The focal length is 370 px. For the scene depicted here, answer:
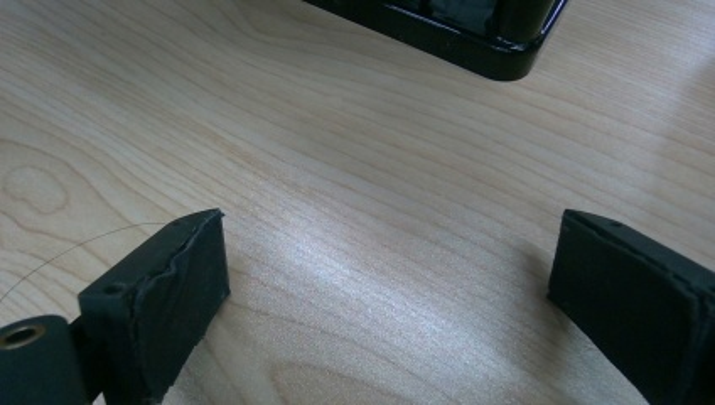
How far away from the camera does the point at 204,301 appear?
0.07m

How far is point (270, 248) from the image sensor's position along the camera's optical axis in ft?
0.34

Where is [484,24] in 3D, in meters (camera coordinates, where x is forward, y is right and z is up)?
(0.128, 0.045, 0.062)

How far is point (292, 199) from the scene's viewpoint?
111 millimetres

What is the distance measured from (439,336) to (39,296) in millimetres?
106

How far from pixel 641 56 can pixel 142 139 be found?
7.26 inches

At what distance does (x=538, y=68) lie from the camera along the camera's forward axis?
5.35 inches

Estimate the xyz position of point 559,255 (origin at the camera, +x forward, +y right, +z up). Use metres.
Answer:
(0.082, 0.045, -0.012)

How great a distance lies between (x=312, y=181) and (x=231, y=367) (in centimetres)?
5.5

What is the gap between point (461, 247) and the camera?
0.10 meters

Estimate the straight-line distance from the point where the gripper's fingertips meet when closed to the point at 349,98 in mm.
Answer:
48

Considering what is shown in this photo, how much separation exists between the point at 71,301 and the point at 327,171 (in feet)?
0.26

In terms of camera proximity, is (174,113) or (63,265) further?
(174,113)

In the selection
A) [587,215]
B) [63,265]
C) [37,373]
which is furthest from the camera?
[63,265]

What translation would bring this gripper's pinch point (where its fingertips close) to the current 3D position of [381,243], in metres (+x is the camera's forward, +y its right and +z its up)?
(-0.009, -0.002, -0.005)

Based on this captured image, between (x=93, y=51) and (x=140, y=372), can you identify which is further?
(x=93, y=51)

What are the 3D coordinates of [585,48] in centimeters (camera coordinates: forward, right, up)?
(14.1, 8.9, 6.0)

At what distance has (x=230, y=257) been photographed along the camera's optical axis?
10.2 cm

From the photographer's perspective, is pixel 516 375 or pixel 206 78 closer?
pixel 516 375

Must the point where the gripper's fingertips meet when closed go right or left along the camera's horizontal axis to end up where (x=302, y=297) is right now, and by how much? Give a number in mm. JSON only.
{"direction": "left", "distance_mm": 23}

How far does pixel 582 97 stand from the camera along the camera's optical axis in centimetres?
12.9

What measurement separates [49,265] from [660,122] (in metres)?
0.20

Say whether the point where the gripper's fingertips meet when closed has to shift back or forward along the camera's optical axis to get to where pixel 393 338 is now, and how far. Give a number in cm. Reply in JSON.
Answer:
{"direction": "back", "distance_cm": 2.1}

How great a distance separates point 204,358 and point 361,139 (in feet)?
0.25

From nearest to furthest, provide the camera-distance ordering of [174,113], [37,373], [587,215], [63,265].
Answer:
[37,373] → [587,215] → [63,265] → [174,113]

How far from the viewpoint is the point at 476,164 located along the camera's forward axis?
0.381 ft

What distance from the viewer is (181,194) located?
112mm
